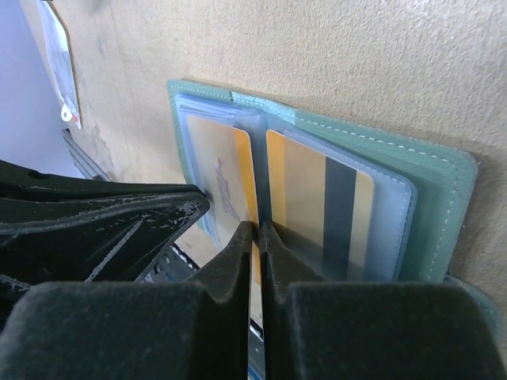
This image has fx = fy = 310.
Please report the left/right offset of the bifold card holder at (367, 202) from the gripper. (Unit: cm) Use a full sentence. The horizontal offset in the image from the tool tip to the bifold card holder at (367, 202) is 3.5 centimeters right.
